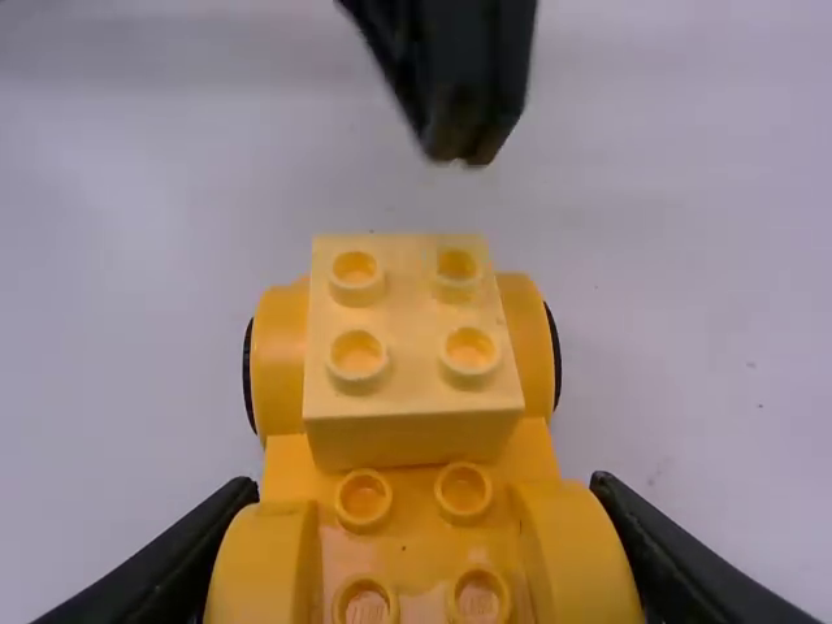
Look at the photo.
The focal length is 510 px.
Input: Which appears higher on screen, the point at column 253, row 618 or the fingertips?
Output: the fingertips
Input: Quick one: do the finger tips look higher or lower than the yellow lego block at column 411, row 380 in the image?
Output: lower
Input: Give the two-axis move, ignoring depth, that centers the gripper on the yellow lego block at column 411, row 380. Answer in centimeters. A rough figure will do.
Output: 0 centimetres left, 3 centimetres up
